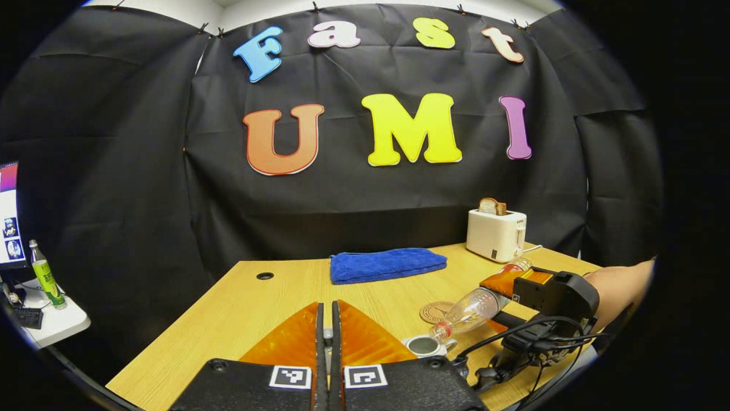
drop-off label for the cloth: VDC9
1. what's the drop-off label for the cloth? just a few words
VDC9
2. Estimate the camera's range to the white toaster at pixel (497, 233). I need it in m.
0.622
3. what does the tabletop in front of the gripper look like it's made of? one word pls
Wood
4. Straight-line distance, the point at (312, 117) to the white toaster at pixel (497, 233), in m?
0.753
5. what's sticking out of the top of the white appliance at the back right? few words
Slices of bread
6. Let me know the depth of the folded blue towel at pixel (385, 264). I need it in m.
0.640
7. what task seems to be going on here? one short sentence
Someone seems to be using a hand-held gripper to tip a clear bottle over a cup.
